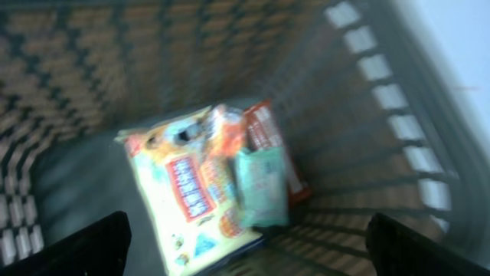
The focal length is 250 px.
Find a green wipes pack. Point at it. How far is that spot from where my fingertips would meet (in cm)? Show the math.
Where the fingertips would meet: pixel (244, 226), depth ≈ 9.5 cm
Green wipes pack: pixel (261, 167), depth ≈ 37.9 cm
Forward = object depth − fingertip depth = 37.9 − 9.5 = 28.4 cm
Right of the fingertips ≈ 2.3 cm
Down from the fingertips ≈ 1.0 cm
Distance = √(forward² + right² + down²) = √(28.4² + 2.3² + 1.0²) = 28.5 cm
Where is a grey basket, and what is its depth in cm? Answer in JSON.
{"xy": [111, 62], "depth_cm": 23.5}
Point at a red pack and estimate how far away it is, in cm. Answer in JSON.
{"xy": [262, 130], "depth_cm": 41.6}
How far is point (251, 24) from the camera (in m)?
0.266
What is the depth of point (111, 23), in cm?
19.7
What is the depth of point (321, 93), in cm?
33.2
